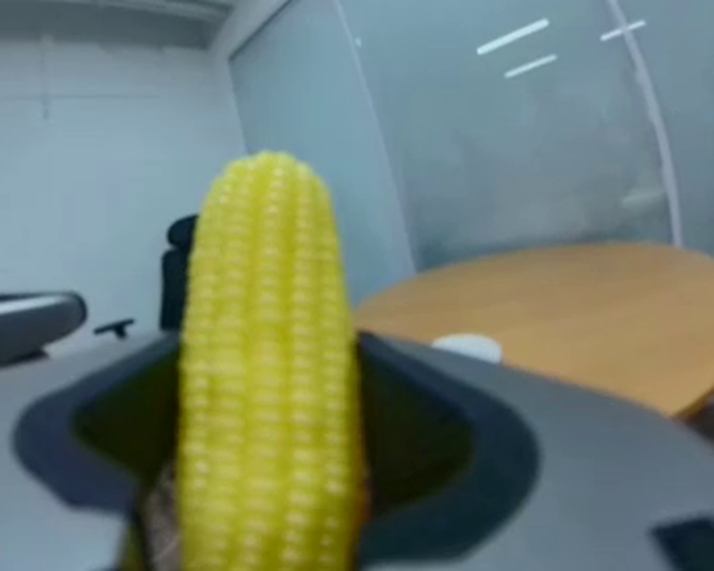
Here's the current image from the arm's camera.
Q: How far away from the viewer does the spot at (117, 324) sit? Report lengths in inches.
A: 55.2 in.
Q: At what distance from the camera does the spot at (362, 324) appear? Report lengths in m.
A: 0.910 m.
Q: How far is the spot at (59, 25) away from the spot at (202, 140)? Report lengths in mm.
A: 1372 mm.
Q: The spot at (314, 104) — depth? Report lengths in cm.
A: 153.1 cm.
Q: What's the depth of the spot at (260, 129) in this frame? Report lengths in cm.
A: 184.9 cm.
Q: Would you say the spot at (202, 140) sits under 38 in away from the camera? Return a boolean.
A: False
